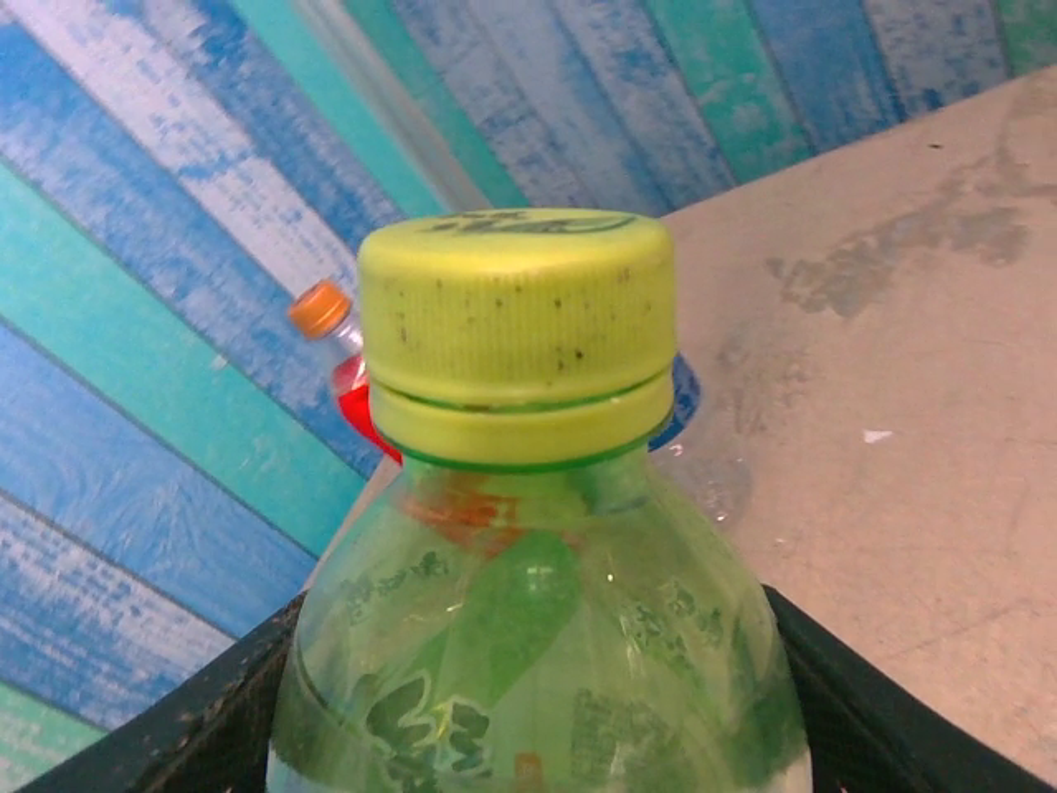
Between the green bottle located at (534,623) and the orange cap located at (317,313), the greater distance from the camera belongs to the orange cap.
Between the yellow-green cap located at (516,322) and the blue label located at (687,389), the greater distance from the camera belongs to the blue label.
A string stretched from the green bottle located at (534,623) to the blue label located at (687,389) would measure 27 centimeters.
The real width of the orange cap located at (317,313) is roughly 3 centimeters.
